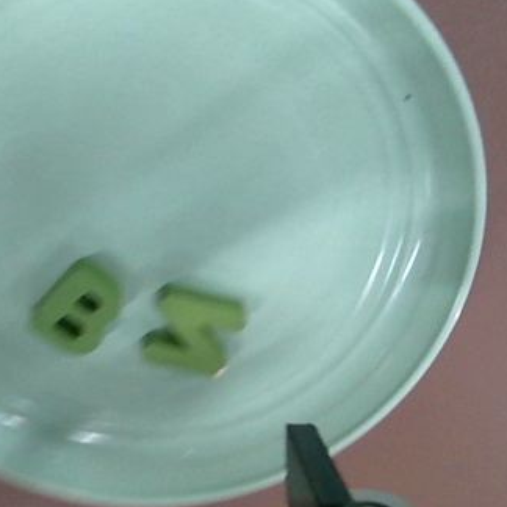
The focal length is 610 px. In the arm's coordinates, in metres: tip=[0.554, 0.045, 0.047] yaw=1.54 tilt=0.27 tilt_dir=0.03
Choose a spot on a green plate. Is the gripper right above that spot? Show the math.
Green plate: at (172, 86)
Going straight down, the gripper lands at: (135, 331)
Offset right in the picture ≈ 0.014 m
Offset up in the picture ≈ 0.085 m
Picture right, in the arm's axes = (cos(yaw), sin(yaw)) = (cos(1.54), sin(1.54)) = (0.031, 1.000)
Picture up, in the arm's axes = (-sin(yaw), cos(yaw)) = (-1.000, 0.031)
Move = offset right × picture right + offset up × picture up = 0.014 × (0.031, 1.000) + 0.085 × (-1.000, 0.031) = (-0.085, 0.017) m
New position = tip + move = (0.554, 0.045) + (-0.085, 0.017) = (0.469, 0.062) m
Length of the move = √((-0.085)² + 0.017²) = 0.087 m
Lined up (within 0.02 m)? 0.087 ≥ 0.02, so no
